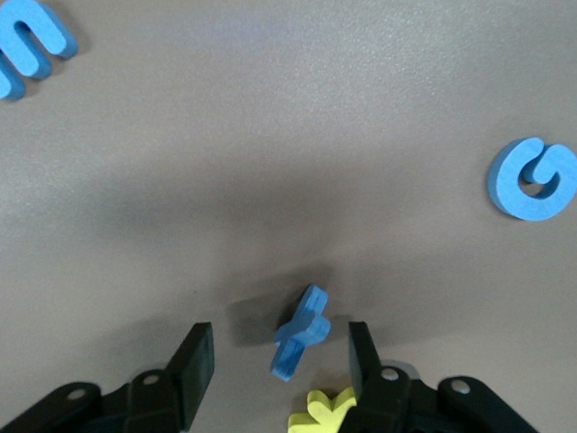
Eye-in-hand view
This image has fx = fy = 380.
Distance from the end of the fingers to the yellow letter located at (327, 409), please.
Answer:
3.6 centimeters
